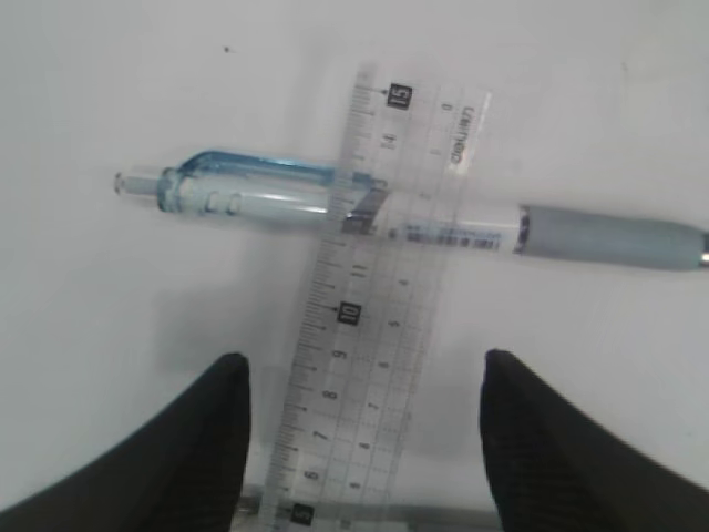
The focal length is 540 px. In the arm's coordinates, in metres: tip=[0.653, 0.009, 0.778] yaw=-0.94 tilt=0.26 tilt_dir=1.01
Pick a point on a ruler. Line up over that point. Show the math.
Ruler: at (366, 334)
Going straight down, the gripper lands at: (369, 373)
Offset right in the picture ≈ -0.001 m
Offset up in the picture ≈ 0.009 m
Picture right, in the arm's axes = (cos(yaw), sin(yaw)) = (cos(-0.94), sin(-0.94)) = (0.590, -0.808)
Picture up, in the arm's axes = (-sin(yaw), cos(yaw)) = (0.808, 0.590)
Move = offset right * picture right + offset up * picture up = -0.001 * (0.590, -0.808) + 0.009 * (0.808, 0.590) = (0.007, 0.006) m
New position = tip + move = (0.653, 0.009) + (0.007, 0.006) = (0.660, 0.015) m
Distance to move = sqrt(0.007^2 + 0.006^2) = 0.009 m
Lined up already (within 0.02 m)? 0.009 < 0.02, so yes
